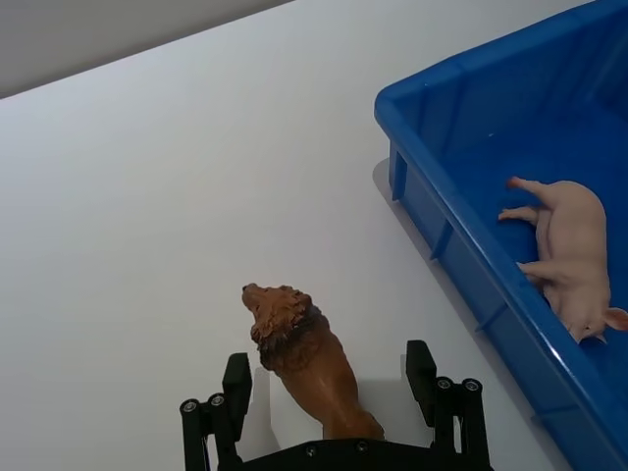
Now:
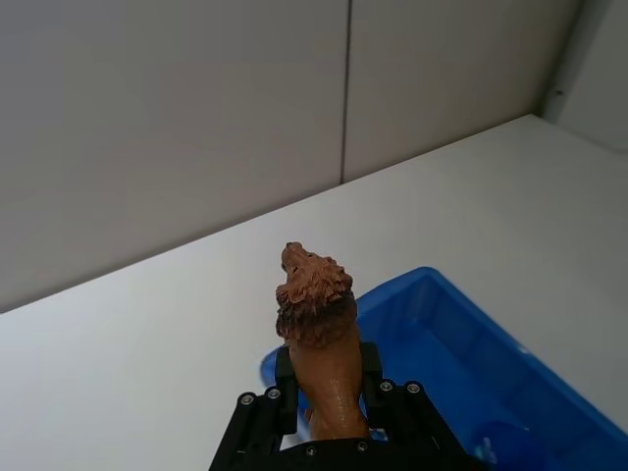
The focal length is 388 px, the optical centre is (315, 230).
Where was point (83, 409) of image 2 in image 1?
[158, 165]
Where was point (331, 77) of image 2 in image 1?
out of view
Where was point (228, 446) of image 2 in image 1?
on the gripper
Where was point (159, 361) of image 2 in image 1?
[240, 125]
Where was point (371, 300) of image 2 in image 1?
[550, 26]
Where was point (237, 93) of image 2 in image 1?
out of view
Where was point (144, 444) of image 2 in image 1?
[223, 206]
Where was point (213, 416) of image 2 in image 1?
[303, 186]
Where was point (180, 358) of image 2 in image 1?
[264, 124]
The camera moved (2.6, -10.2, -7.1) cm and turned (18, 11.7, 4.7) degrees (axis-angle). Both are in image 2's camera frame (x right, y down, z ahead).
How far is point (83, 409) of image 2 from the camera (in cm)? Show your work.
Same point in image 1: (158, 165)
Lens distortion: small
With the camera's turn undone = (158, 165) rotated by (-18, -11.7, -4.7) degrees = (55, 306)
Parallax in y = 306 − 409 = -103 px
Pixels from centre = 306 − 230 = 76 px
Depth = (focal length × move down − pixels from centre × move ahead) / parallax = (388 × (-10.2) − 76 × (-7.1)) / (-103) = (-3957.6 − (-539.6)) / (-103) = -3418 / (-103) = 33.2 cm
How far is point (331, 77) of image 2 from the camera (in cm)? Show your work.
Same point in image 1: out of view, so can't triangulate
Depth ≈ 45.8 cm
